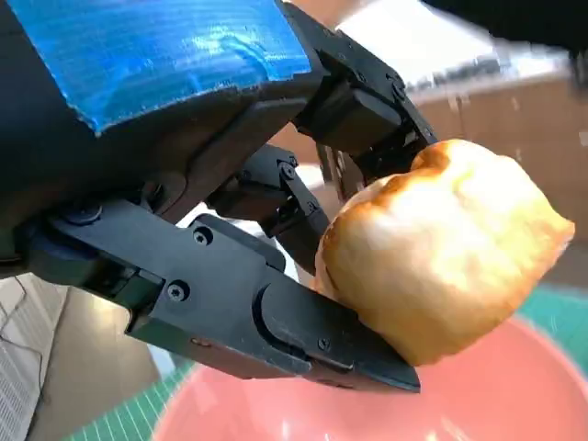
For my depth test, please say which of the spot at 530,354 and the spot at 234,392 is the farther object. Answer in a sentence.
Answer:
Of the spot at 530,354 and the spot at 234,392, the camera is farther from the spot at 234,392.
0.094 m — is the spot at 253,407 closer than that to the camera? True or false?
Answer:
False.
Q: distance between the spot at 253,407 and the spot at 276,424? [metres] Reply in plain English.
Answer:
Straight-line distance, the spot at 253,407 to the spot at 276,424: 0.021 m.
How far does the spot at 405,426 lie from the point of view of this shot? [metres] Answer in a sentence.
Answer:
The estimated depth of the spot at 405,426 from the camera is 0.237 m.
